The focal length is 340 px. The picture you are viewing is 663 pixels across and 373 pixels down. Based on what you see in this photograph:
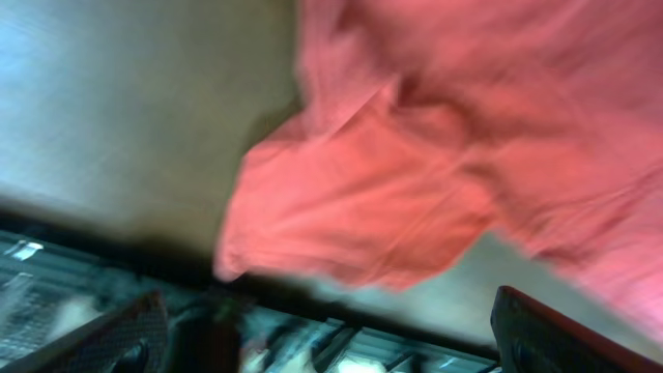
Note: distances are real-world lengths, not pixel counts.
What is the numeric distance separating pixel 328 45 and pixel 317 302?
0.25 meters

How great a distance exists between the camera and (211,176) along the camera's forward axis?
0.24 m

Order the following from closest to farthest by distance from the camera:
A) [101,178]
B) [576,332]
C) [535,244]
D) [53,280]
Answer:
1. [576,332]
2. [101,178]
3. [53,280]
4. [535,244]

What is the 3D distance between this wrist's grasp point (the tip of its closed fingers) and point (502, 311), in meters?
0.05

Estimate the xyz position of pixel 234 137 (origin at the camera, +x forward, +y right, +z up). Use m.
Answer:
(0.221, -0.064, 0.033)

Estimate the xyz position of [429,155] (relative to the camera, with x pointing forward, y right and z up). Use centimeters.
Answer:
(23.9, 6.9, 2.2)

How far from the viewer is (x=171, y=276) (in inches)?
10.64

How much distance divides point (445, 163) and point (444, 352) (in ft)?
0.88

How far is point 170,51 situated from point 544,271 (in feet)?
1.23

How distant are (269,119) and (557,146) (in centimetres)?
20.5

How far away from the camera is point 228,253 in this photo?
0.895ft

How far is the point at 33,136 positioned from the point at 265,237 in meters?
0.17

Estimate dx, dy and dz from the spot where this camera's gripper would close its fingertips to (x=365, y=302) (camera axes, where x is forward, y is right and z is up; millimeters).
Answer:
(252, 35, -85)

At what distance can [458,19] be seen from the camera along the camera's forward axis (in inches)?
7.23

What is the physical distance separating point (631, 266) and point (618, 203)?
0.11m

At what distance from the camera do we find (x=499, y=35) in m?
0.19

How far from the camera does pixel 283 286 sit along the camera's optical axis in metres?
0.32

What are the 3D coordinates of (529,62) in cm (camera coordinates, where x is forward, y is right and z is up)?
(20.1, 11.9, 7.5)

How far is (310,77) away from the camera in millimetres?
199

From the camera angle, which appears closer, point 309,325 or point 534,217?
point 534,217

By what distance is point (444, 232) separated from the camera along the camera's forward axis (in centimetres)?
28.7

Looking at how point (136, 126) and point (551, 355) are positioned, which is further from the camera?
point (136, 126)

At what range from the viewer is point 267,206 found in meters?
0.26

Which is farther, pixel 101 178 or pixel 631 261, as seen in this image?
pixel 631 261

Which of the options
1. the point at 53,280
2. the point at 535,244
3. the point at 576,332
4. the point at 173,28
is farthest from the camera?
the point at 535,244

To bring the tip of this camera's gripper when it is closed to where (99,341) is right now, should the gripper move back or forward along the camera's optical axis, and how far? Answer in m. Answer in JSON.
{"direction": "back", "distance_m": 0.026}

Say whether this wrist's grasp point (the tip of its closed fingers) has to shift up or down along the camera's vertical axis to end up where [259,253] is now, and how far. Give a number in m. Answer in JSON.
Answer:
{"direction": "down", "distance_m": 0.023}
